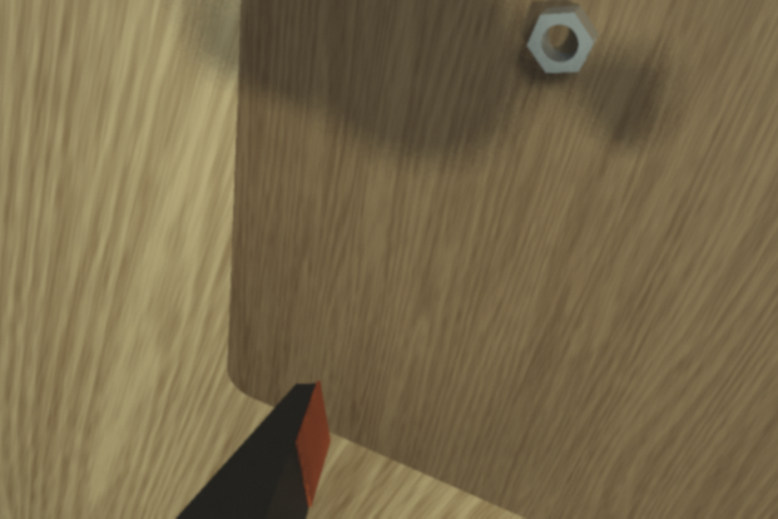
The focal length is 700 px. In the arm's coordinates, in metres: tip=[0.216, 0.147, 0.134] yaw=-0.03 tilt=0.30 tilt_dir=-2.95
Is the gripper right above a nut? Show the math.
Nut: pixel (550, 54)
Where the gripper would land: (628, 172)
Error right in the picture ≈ -0.027 m
Error up in the picture ≈ 0.044 m
Picture right, in the arm's axes = (cos(yaw), sin(yaw)) = (cos(-0.03), sin(-0.03)) = (1.000, -0.030)
Picture up, in the arm's axes = (-sin(yaw), cos(yaw)) = (0.030, 1.000)
Move = error right × picture right + error up × picture up = -0.027 × (1.000, -0.030) + 0.044 × (0.030, 1.000) = (-0.026, 0.045) m
New position = tip + move = (0.216, 0.147) + (-0.026, 0.045) = (0.190, 0.192) m
Length of the move = √((-0.026)² + 0.045²) = 0.052 m
Lined up (within 0.02 m)? 0.052 ≥ 0.02, so no
